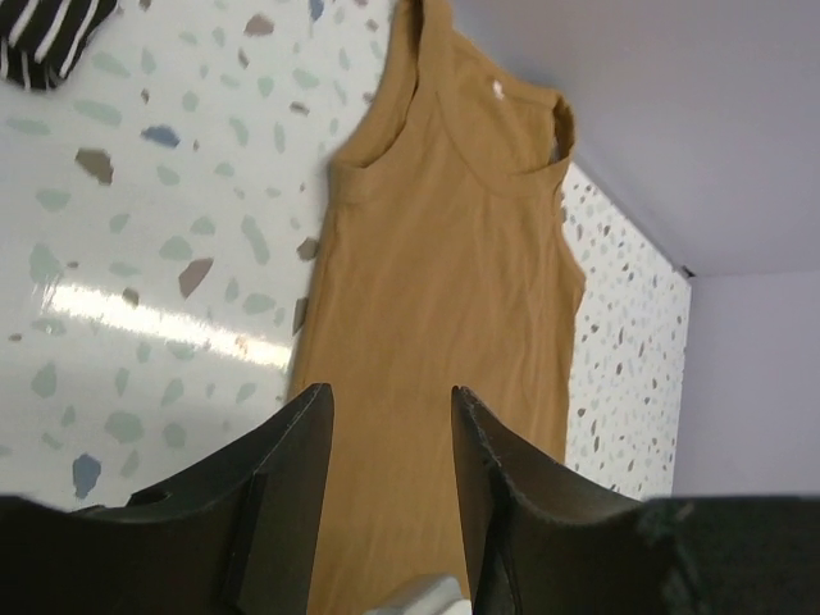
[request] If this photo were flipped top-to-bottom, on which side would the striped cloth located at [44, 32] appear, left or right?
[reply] left
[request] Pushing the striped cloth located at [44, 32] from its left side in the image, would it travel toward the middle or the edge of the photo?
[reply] the middle
